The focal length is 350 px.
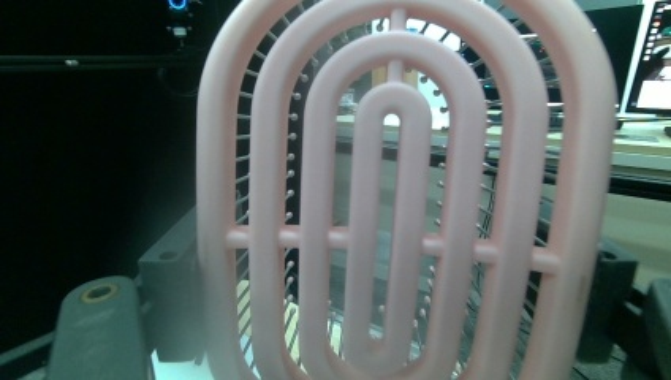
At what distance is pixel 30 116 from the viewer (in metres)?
0.941

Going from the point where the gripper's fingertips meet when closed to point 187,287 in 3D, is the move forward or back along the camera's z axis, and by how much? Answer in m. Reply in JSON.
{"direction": "back", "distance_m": 0.044}

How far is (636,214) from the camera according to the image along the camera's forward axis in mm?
1038

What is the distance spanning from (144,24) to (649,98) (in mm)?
1747

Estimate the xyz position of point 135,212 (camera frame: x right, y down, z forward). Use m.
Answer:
(-0.719, 0.084, 1.232)

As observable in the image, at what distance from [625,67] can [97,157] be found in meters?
1.815

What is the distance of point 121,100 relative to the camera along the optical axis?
1141 millimetres

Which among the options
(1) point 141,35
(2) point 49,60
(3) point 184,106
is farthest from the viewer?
(3) point 184,106

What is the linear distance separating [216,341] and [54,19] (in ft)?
4.171

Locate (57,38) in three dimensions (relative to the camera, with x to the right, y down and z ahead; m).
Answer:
(-0.785, -0.427, 0.968)

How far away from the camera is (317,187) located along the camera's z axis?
0.067 m

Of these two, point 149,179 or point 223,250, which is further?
point 149,179

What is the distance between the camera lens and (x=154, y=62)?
3.865 feet

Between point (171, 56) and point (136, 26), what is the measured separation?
135 millimetres

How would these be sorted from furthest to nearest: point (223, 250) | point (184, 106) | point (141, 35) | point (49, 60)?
1. point (184, 106)
2. point (141, 35)
3. point (49, 60)
4. point (223, 250)

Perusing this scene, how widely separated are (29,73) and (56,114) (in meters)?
0.118

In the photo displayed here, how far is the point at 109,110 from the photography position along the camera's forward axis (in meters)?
1.113

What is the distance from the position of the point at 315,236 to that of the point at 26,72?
1222 mm

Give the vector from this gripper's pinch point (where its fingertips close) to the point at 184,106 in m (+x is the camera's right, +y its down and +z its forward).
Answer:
(-0.597, -0.329, 1.226)

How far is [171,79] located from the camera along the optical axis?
1279mm

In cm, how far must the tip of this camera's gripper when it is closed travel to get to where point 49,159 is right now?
121.9

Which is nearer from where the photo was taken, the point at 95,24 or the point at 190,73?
the point at 95,24

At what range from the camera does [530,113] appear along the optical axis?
0.062m

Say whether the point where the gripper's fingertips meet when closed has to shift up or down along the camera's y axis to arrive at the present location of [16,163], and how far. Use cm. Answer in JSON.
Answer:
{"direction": "up", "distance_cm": 7.6}

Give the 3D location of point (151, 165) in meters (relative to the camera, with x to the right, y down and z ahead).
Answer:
(-0.674, -0.088, 1.256)

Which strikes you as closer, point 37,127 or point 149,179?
point 37,127

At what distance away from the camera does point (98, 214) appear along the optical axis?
44.39 inches
